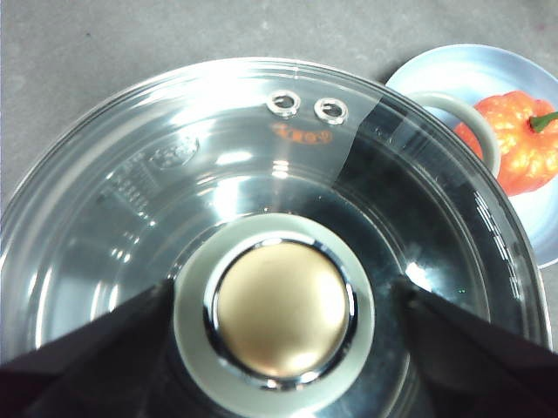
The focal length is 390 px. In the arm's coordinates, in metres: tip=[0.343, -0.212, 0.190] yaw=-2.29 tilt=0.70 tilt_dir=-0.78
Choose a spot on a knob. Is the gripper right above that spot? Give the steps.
Knob: pixel (284, 312)
Going straight down, the gripper lands at: (285, 289)
Offset right in the picture ≈ -0.001 m
Offset up in the picture ≈ -0.008 m
Picture right, in the arm's axes = (cos(yaw), sin(yaw)) = (cos(-2.29), sin(-2.29)) = (-0.659, -0.752)
Picture up, in the arm's axes = (-sin(yaw), cos(yaw)) = (0.752, -0.659)
Move = offset right * picture right + offset up * picture up = -0.001 * (-0.659, -0.752) + (-0.008) * (0.752, -0.659) = (-0.005, 0.006) m
Target = tip + move = (0.343, -0.212) + (-0.005, 0.006) = (0.338, -0.206) m
Distance to move = sqrt((-0.005)^2 + 0.006^2) = 0.008 m
Lined up (within 0.02 m)? 0.008 < 0.02, so yes
